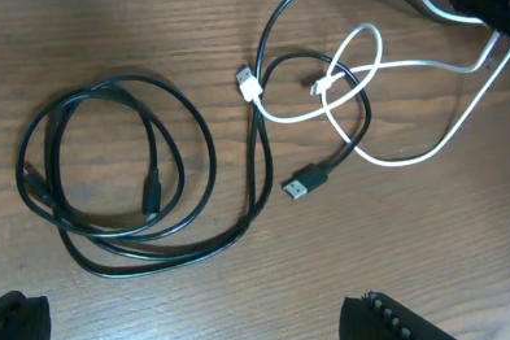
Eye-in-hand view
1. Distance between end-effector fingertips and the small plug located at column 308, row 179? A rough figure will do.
About 9 inches straight-line.
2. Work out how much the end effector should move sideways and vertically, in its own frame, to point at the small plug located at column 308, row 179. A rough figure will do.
Move the gripper 3 inches to the right and 3 inches down.
